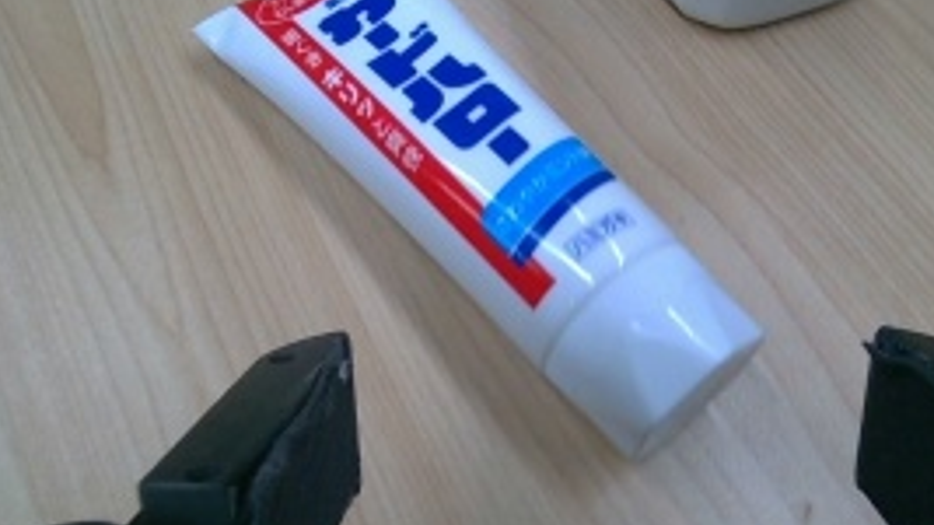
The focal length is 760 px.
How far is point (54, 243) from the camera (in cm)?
17.6
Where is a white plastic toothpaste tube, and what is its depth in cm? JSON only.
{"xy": [351, 43], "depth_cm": 17.7}
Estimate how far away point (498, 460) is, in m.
0.166
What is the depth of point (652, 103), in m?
0.207
